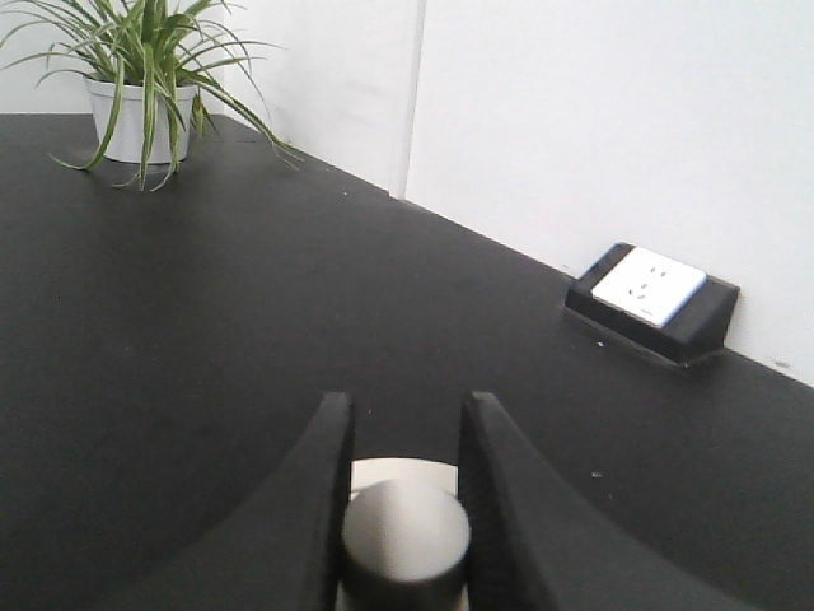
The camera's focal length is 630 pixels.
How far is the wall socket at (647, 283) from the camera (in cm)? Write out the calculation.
True size ~ 8.6 cm
Endpoints: (613, 267), (685, 302)
Size in the image = sqrt((685 - 613)**2 + (302 - 267)**2) = 80 px
Depth = focal length * true size / size in the image = 630 * 8.6 / 80 = 67.7 cm
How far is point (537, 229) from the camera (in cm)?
84.6
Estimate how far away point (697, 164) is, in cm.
65.9
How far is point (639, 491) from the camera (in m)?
0.435
